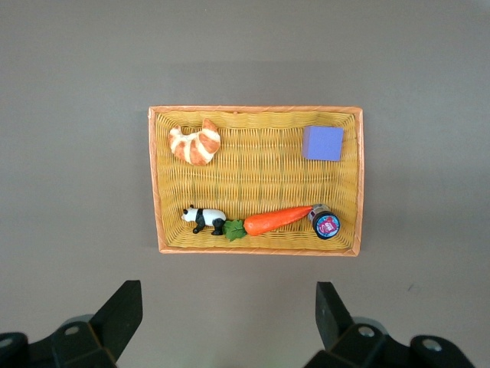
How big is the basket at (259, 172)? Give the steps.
Actual size ≈ 39.8 cm
Edges: (152, 180), (363, 180)
Apparent size = 363 − 152 = 211 px
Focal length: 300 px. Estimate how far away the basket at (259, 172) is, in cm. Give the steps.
Depth = focal length × actual size ÷ apparent size = 300 × 39.8 ÷ 211 = 56.6 cm
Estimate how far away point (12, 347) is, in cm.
9.5
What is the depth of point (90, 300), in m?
0.674
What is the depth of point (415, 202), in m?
0.621
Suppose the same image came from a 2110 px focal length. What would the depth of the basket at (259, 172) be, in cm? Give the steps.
Depth = focal length × actual size ÷ apparent size = 2110 × 39.8 ÷ 211 = 398.0 cm
